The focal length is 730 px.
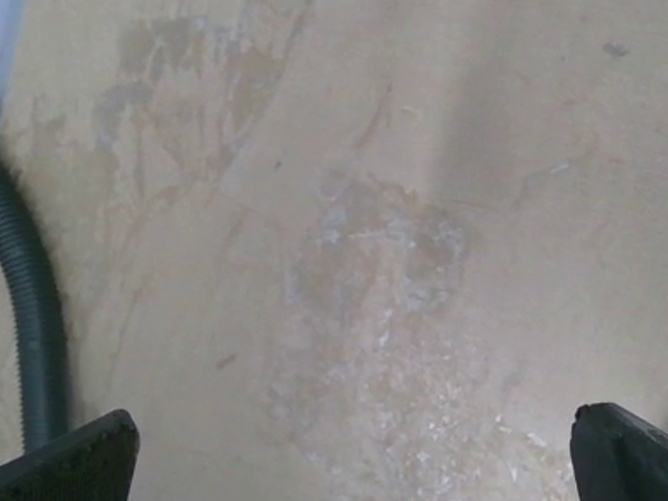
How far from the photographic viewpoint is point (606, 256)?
0.30 m

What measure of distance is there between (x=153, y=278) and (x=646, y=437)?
318 mm

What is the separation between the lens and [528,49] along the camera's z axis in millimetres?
318

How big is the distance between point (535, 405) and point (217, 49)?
9.35 inches

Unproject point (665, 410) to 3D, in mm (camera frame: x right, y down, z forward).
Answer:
(139, 67, 289)

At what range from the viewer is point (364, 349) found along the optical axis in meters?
0.35

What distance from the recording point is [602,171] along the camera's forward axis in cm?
30.3

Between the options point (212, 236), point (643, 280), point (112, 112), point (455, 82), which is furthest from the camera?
point (112, 112)

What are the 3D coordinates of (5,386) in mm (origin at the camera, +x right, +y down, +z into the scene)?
(-196, 82, 450)

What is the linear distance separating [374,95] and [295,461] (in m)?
0.18

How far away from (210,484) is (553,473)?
181 millimetres

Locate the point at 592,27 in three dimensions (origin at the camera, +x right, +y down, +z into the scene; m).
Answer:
(0.110, -0.094, 0.306)

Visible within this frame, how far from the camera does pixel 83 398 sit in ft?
1.38

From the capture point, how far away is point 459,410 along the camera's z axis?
0.33m

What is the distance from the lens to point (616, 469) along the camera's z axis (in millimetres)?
131

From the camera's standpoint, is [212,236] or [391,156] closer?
[391,156]

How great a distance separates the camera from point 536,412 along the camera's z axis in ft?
1.03

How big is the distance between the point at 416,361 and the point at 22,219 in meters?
0.24

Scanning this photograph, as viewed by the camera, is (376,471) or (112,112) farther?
(112,112)

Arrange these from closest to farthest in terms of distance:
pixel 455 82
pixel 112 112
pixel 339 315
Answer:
pixel 455 82, pixel 339 315, pixel 112 112

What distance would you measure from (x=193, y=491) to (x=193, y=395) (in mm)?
52

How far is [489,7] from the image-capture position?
0.33 meters
